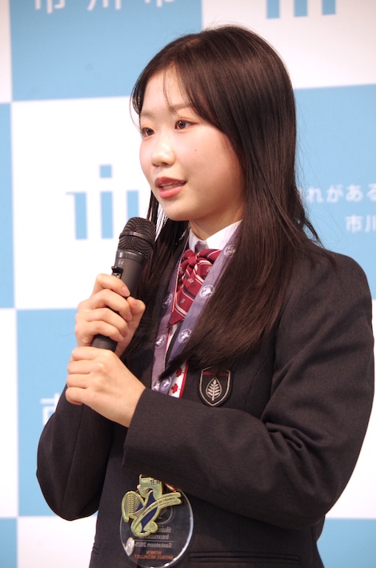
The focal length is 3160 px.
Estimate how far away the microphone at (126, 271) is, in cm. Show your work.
Edges: (143, 218), (109, 350)
Actual span across the line of sight ≈ 16.1 cm
Apparent span = √((143 − 109)² + (350 − 218)²) = 136 px
Distance = focal length × actual span / apparent span = 3160 × 16.1 / 136 = 374.1 cm
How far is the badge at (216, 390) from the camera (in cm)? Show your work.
Edges: (210, 369), (210, 406)
Actual span across the line of sight ≈ 4.4 cm
Apparent span = 406 − 369 = 37 px
Distance = focal length × actual span / apparent span = 3160 × 4.4 / 37 = 375.8 cm
